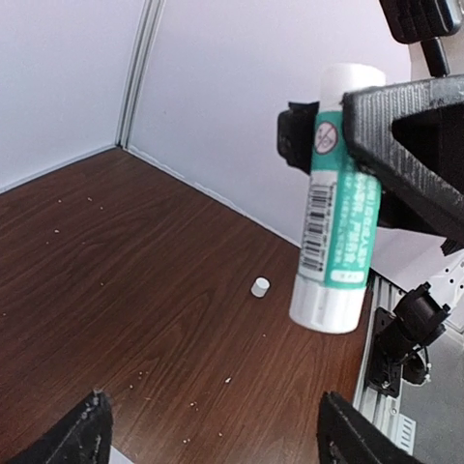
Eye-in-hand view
1. Give me the side offset to the white cap near (x=259, y=289), measured from the fingertips.
(A) right by 7.3 cm
(B) left by 7.3 cm
A
2. From fingertips to the glue stick, what's the distance?
(A) 7.6 cm
(B) 3.6 cm
(C) 1.7 cm
A
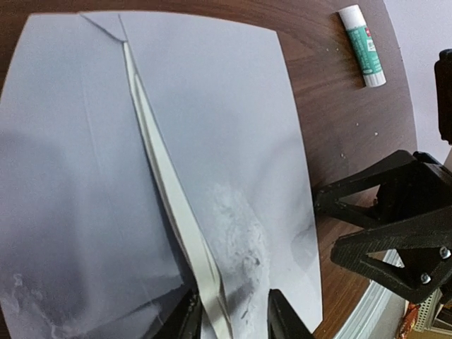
3. Give me the side offset to the glue stick, measured from the fingertips.
(A) right by 12.4 cm
(B) left by 12.4 cm
A
4. From fingertips to the white cap near (x=352, y=17), what's the distance?
(A) 54.3 cm
(B) 113.9 cm
(C) 238.8 cm
(D) 25.9 cm
D
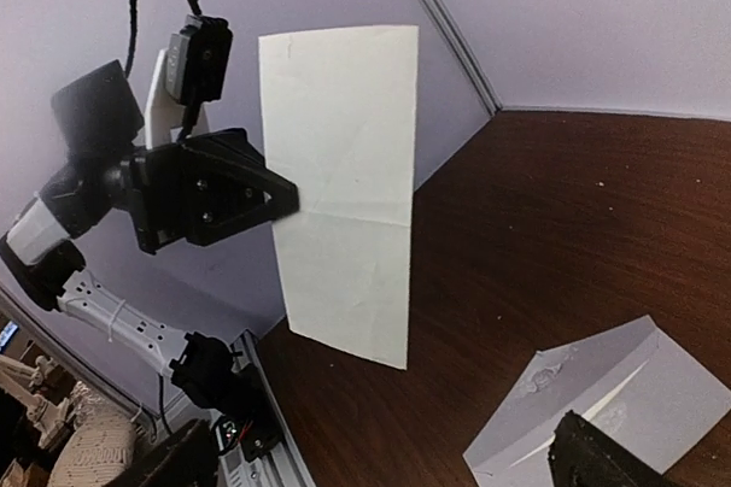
5. Give me the side offset to the envelope near (x=629, y=379), measured from the fingertips.
(A) left by 22.0 cm
(B) right by 22.0 cm
B
6. From fingertips to the sheet near (x=337, y=86), what's the distance?
(A) 15.3 cm
(B) 7.4 cm
(C) 3.6 cm
A
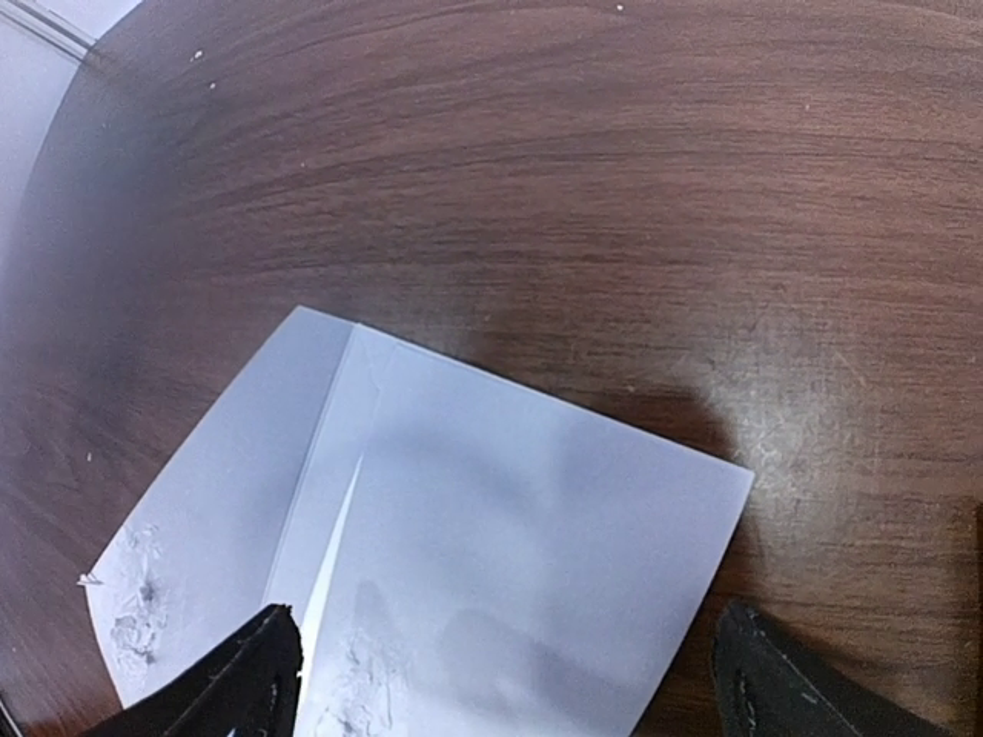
7. Give me the side offset to the envelope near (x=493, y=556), measured from the fingertips.
Left by 0.3 cm
